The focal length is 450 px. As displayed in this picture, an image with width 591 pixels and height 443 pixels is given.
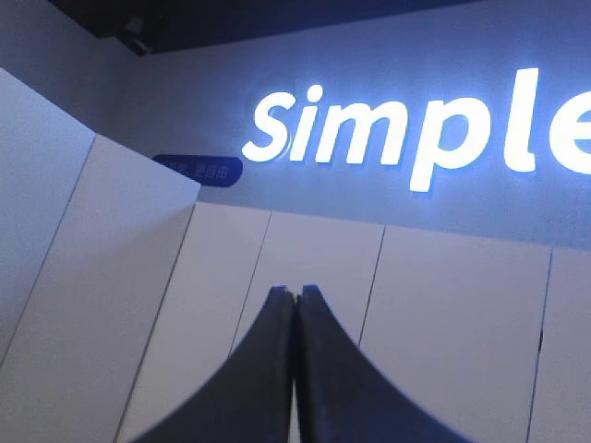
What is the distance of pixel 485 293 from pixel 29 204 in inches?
49.08

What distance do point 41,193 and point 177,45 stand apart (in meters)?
2.665

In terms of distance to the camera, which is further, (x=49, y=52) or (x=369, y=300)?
(x=49, y=52)

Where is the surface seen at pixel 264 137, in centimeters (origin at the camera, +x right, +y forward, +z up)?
(-19.2, 265.8, 38.9)

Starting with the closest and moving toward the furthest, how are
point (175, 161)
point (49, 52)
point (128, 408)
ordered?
point (128, 408)
point (175, 161)
point (49, 52)

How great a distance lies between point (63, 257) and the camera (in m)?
1.401

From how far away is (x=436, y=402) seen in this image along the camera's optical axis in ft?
3.340

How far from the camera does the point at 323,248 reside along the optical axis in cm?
134.1

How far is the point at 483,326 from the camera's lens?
102.2 cm

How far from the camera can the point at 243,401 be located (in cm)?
6.9

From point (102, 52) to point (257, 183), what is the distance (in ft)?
7.549

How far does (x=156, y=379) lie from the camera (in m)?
1.525

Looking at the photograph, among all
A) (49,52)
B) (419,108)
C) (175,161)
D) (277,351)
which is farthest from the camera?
(49,52)

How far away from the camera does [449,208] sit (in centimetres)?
180.5

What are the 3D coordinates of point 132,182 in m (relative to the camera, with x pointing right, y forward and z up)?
(-0.566, 1.563, 0.076)

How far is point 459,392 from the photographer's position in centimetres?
100.1

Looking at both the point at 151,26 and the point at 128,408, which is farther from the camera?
the point at 151,26

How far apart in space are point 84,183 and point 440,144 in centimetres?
138.8

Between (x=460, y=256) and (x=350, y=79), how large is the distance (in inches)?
60.71

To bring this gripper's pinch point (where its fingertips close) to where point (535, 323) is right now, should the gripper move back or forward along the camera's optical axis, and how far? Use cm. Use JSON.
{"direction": "forward", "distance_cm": 84.7}

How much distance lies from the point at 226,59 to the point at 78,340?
7.550ft

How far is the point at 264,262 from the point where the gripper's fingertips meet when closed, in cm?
134.3

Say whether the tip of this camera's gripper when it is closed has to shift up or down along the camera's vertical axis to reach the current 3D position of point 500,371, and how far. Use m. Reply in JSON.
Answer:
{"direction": "down", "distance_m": 0.330}

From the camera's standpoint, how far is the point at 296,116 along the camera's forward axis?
2.577 meters

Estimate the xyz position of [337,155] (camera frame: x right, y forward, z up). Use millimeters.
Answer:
(201, 2260, 244)

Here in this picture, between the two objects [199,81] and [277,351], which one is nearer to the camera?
[277,351]

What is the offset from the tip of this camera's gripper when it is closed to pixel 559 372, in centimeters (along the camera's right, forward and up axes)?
(52.5, 79.3, -31.2)
